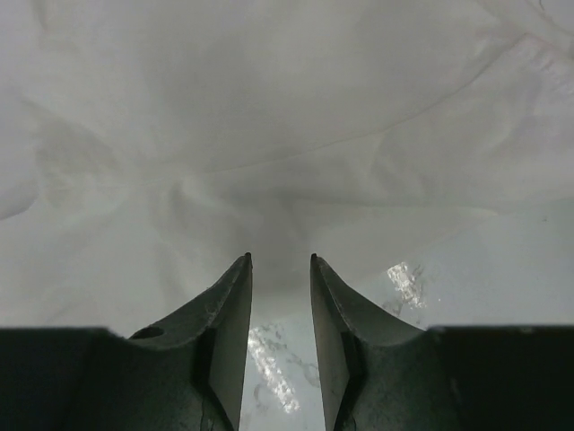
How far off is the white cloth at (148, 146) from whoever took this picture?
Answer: The scene depth at the white cloth at (148, 146) is 17.3 cm.
